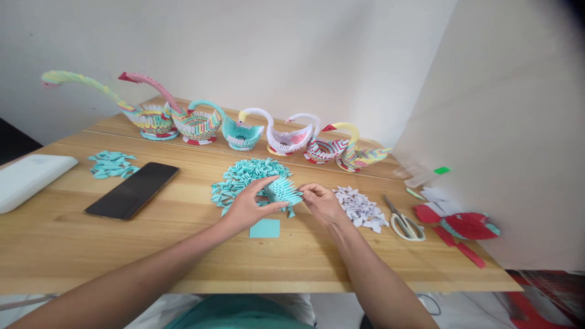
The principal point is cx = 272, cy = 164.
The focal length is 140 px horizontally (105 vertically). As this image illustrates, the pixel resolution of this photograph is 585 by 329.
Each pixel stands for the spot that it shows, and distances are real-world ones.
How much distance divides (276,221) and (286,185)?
13.9cm

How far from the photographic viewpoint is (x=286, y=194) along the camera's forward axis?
0.851ft

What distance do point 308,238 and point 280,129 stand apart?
0.555 m

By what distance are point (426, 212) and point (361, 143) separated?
0.522 meters

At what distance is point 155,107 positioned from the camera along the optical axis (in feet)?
1.375

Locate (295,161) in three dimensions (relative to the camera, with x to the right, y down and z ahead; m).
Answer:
(0.083, -0.014, 0.528)

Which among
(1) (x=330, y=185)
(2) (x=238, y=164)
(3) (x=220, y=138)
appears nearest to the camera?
(2) (x=238, y=164)

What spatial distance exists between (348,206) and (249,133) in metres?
0.434

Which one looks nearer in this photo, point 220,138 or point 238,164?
point 238,164

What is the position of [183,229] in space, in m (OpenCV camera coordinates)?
(-0.172, 0.167, 0.277)

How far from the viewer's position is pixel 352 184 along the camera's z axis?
1.634ft

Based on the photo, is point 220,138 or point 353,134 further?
point 220,138

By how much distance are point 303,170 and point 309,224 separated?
223 mm

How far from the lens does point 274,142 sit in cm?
45.1

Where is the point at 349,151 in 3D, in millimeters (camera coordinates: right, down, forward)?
(262, -53, 489)

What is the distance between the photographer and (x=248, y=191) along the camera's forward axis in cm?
25.4

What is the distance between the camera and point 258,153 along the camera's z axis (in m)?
0.507

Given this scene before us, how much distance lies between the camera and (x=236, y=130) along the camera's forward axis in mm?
488

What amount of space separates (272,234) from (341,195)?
10.23 inches

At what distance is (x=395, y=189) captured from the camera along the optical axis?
53.6 cm

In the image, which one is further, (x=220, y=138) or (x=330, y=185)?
(x=220, y=138)

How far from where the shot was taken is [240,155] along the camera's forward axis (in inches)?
18.58

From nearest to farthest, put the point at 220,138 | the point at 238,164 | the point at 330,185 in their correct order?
the point at 238,164 → the point at 330,185 → the point at 220,138
